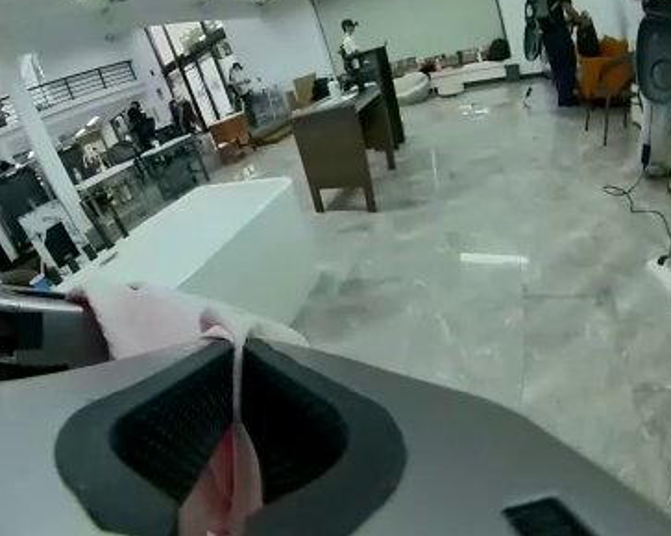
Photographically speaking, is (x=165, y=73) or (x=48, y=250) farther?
(x=165, y=73)

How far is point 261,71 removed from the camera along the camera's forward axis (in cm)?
473.5

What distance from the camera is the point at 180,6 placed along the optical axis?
2758 mm

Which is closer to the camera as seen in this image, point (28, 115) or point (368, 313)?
point (368, 313)

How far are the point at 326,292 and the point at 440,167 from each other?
155.5cm

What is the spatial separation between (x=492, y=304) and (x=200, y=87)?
212.18 inches

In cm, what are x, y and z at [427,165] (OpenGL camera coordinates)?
(82.0, 83.0, -236.7)

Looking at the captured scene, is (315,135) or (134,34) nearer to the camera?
(315,135)

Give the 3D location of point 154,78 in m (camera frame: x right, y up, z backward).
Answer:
(-3.203, 3.505, -3.661)

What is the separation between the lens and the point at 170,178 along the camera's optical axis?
3.529m

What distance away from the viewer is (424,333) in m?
1.165

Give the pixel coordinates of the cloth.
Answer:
[219,479]

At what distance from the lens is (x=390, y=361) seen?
1099 millimetres

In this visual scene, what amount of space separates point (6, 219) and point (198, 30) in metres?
4.574

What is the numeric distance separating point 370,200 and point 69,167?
360.1 cm

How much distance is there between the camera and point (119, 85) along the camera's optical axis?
3356 mm

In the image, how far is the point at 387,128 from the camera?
2273 mm

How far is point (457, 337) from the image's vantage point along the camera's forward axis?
1122 millimetres
